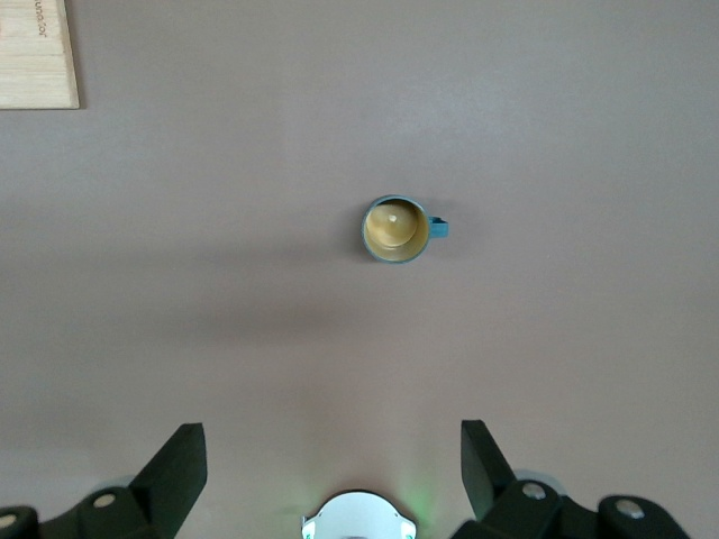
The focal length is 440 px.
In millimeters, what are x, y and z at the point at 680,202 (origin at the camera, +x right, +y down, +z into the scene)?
(437, -94, 592)

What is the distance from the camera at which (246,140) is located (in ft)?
1.96

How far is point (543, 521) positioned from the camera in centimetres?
9.4

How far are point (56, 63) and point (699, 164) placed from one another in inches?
34.30

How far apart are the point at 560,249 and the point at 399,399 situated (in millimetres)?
326

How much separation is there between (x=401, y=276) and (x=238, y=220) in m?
0.25

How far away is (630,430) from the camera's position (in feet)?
2.21

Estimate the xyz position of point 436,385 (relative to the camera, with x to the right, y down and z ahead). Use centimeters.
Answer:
(11.4, 17.6, 66.8)

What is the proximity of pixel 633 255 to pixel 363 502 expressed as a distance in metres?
0.56

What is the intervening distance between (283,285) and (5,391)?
496 mm

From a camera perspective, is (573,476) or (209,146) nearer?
(209,146)

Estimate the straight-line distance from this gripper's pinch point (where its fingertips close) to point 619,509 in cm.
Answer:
9.7

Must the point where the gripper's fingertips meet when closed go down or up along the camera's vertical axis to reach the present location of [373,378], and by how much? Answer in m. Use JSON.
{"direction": "down", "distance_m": 0.106}

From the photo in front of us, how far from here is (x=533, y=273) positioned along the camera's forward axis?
62.3 cm

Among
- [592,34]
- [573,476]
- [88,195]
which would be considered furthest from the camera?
[573,476]

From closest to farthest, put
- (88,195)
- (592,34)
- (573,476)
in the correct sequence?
1. (592,34)
2. (88,195)
3. (573,476)

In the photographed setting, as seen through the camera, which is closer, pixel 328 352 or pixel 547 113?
pixel 547 113

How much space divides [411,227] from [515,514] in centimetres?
52.7

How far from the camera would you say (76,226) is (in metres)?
0.63

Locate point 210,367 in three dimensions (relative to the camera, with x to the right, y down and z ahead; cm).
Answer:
(-23.6, 15.0, 67.5)

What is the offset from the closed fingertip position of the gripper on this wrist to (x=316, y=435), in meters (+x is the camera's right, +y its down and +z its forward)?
(-0.063, 0.203, 0.532)

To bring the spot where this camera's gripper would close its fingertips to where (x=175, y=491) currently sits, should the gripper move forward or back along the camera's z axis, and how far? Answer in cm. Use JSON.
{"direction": "back", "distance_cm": 3.8}

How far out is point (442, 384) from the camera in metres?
0.67

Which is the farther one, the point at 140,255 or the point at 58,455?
the point at 58,455

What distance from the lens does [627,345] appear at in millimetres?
641

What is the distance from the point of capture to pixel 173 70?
22.77 inches

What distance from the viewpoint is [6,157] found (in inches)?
24.10
